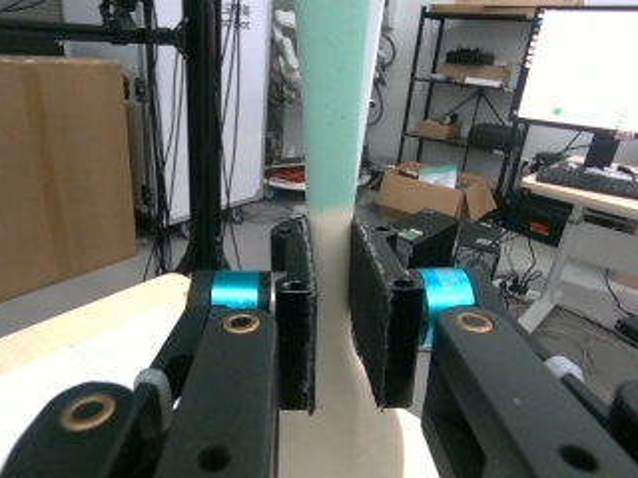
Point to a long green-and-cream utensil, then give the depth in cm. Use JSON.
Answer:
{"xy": [337, 150], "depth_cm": 8.6}

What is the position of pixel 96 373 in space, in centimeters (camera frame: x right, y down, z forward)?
(-25.1, 15.2, 46.9)

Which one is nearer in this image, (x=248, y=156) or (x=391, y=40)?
(x=248, y=156)

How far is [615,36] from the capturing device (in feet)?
4.38

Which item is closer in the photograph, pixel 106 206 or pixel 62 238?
pixel 62 238

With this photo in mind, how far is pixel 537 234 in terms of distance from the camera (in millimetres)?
2657

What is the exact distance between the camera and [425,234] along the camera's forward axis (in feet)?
5.48

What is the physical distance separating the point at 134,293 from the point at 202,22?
84.8 centimetres

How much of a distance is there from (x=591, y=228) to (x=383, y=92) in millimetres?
1997

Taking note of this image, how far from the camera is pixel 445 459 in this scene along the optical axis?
0.232 feet

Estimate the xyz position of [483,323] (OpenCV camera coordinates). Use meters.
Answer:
(0.026, 0.014, 0.072)

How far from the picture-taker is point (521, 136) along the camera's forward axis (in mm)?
2752

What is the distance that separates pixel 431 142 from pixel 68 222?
2.44 metres

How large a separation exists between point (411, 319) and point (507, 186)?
3.02 meters

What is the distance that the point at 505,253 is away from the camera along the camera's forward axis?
2385mm

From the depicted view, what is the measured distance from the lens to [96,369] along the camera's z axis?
18.71 inches

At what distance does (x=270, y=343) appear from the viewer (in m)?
0.06
